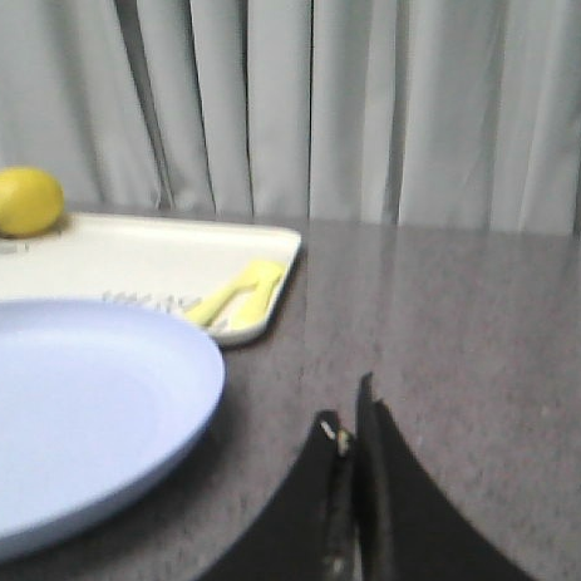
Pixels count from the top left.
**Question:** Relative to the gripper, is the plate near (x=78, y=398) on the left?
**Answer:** Yes.

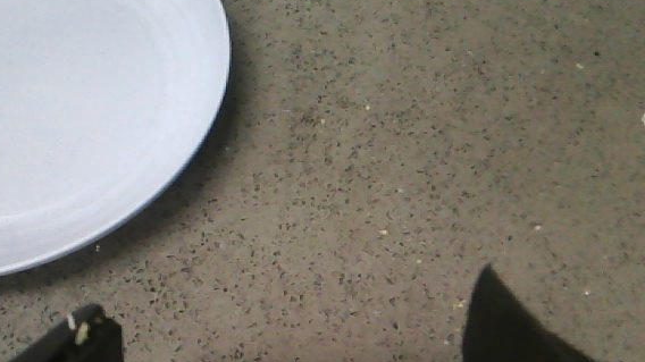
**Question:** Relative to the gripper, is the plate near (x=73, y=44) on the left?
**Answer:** Yes.

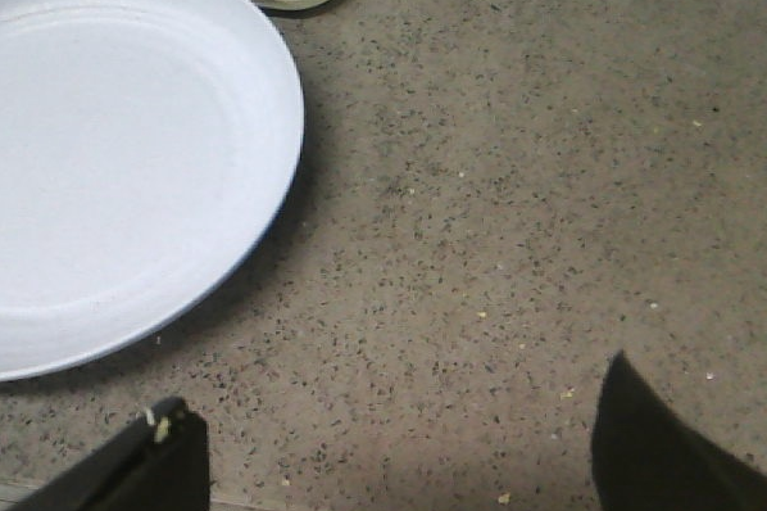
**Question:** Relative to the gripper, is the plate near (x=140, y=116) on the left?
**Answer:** Yes.

